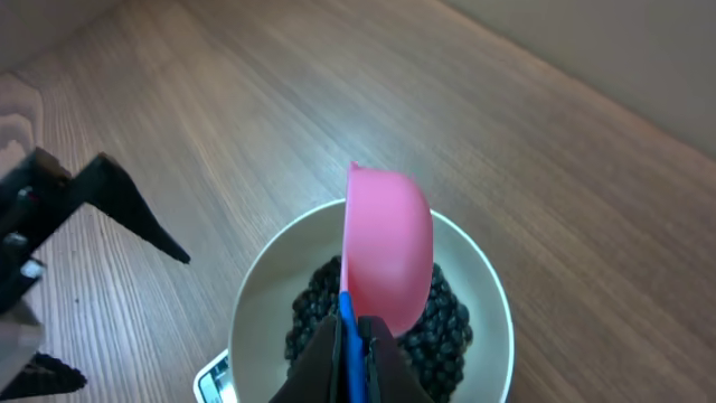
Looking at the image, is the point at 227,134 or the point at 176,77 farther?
the point at 176,77

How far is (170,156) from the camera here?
1.492ft

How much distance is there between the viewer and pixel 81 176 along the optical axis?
0.18 meters

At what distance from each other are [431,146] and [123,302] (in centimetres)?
35.7

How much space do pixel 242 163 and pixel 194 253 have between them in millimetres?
114

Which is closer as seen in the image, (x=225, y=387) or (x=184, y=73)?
(x=225, y=387)

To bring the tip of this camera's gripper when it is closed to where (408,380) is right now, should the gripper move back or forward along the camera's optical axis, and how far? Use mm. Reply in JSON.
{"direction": "back", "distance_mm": 33}

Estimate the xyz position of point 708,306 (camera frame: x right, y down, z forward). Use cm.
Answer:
(25.9, 7.7, 26.4)

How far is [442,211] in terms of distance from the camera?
0.34 meters

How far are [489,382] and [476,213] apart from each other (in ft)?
0.54

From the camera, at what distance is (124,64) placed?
0.57 m

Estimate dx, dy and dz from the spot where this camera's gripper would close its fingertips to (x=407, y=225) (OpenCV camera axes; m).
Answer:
(0.019, -0.026, 0.034)

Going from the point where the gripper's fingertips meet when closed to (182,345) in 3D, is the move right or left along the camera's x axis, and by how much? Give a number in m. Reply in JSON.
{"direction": "left", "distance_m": 0.160}

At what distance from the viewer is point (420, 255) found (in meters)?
0.13

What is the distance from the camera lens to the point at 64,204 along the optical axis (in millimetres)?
170

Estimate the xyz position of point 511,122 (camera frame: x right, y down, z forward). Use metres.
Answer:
(0.162, -0.080, 0.371)

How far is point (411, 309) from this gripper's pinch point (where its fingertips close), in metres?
0.04

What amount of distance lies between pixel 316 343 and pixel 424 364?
0.633 feet

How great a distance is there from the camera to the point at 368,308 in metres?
0.12

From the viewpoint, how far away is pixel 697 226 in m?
0.29

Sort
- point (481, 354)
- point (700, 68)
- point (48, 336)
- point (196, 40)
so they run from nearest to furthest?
point (481, 354) → point (700, 68) → point (48, 336) → point (196, 40)

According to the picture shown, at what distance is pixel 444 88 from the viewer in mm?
410

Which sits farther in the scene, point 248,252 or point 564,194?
point 248,252

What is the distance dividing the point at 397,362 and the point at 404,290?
57 mm

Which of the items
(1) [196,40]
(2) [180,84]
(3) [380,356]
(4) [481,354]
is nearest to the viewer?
(3) [380,356]

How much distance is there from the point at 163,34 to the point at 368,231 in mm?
629

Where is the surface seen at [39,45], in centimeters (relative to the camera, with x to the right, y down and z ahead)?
(-56.1, -27.8, 64.2)
